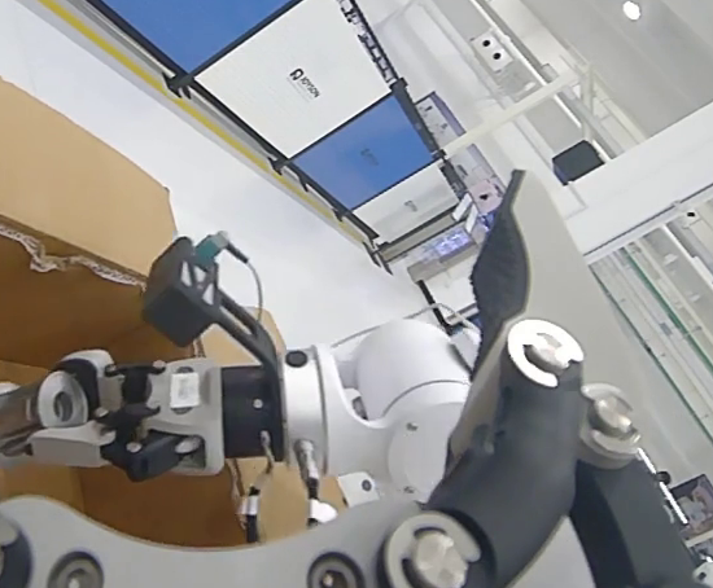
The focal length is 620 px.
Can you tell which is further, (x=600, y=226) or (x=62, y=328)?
(x=600, y=226)

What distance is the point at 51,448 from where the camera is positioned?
0.37 metres

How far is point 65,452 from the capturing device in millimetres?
375

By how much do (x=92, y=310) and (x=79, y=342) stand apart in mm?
63

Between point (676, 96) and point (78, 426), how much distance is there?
665.0cm

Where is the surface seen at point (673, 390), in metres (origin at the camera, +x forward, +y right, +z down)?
(7.002, 2.969, 0.863)

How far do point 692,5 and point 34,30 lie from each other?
5.42m

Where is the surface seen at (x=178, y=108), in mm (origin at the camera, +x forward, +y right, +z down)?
(2928, -863, -911)

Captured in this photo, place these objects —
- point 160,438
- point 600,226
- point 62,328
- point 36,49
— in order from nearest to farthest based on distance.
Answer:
point 160,438 < point 62,328 < point 36,49 < point 600,226

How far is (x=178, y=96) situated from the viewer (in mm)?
2999

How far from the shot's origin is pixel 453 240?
231.42 inches

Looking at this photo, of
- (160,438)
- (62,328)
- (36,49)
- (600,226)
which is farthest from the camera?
(600,226)

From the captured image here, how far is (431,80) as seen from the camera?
634.5 cm

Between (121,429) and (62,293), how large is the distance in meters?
0.14

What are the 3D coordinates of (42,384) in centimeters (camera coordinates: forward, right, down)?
(39.9, -20.5, 6.4)

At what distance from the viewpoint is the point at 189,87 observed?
10.083ft

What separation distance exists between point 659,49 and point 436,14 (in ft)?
6.58

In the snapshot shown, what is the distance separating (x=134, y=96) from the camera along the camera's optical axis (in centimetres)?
250.6

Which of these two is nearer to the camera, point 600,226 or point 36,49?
point 36,49

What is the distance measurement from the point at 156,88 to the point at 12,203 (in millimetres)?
2657

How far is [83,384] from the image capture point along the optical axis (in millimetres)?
411

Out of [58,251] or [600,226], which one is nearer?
[58,251]

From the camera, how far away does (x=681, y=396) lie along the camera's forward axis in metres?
6.97
